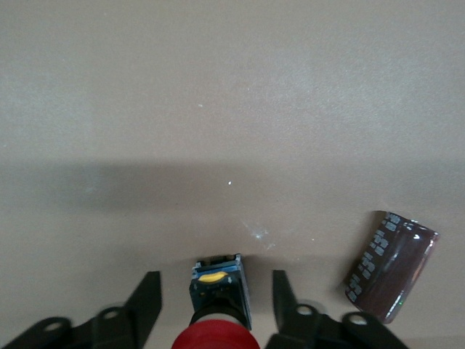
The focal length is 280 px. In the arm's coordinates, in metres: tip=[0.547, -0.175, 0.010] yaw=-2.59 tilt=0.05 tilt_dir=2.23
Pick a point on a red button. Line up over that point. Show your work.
Red button: at (214, 336)
Going straight down, the gripper lands at: (217, 284)
Error right in the picture ≈ 0.002 m
Error up in the picture ≈ 0.009 m, ignoring height (the point only appears below the landing spot because of the viewpoint)
Picture right, in the arm's axes = (cos(yaw), sin(yaw)) = (cos(-2.59), sin(-2.59)) = (-0.852, -0.524)
Picture up, in the arm's axes = (-sin(yaw), cos(yaw)) = (0.524, -0.852)
Move = error right × picture right + error up × picture up = 0.002 × (-0.852, -0.524) + 0.009 × (0.524, -0.852) = (0.003, -0.009) m
Goal = tip + move = (0.547, -0.175) + (0.003, -0.009) = (0.550, -0.184) m
Length of the move = √(0.003² + (-0.009)²) = 0.009 m
Lined up to begin with (within 0.02 m)? 0.009 < 0.02, so yes
